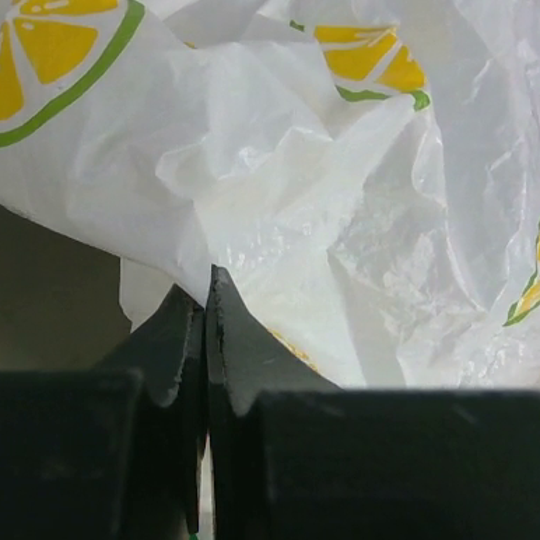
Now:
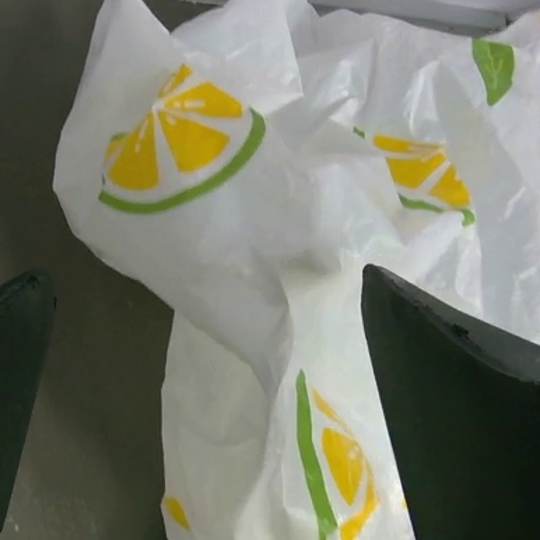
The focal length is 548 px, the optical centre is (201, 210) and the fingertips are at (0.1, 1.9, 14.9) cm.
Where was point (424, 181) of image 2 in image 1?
[372, 69]
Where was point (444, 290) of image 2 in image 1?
[398, 189]
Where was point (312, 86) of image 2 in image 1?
out of view
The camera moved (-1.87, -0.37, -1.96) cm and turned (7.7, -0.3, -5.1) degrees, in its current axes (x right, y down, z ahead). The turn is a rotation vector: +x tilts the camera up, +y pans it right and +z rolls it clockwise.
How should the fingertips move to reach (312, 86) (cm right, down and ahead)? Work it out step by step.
In image 1: out of view, so can't triangulate
Depth by eye ≈ 20.3 cm
Right of the camera = (x - centre x) × depth / focal length = (312 - 201) × 20.3 / 548 = 4.1 cm
Down from the camera = (y - centre y) × depth / focal length = (86 - 210) × 20.3 / 548 = -4.6 cm
Offset = (right, down, depth) - fingertips = (4.1, -4.6, 20.3) - (0.1, 1.9, 14.9) = (4.0, -6.5, 5.4) cm
Between the fingers? no
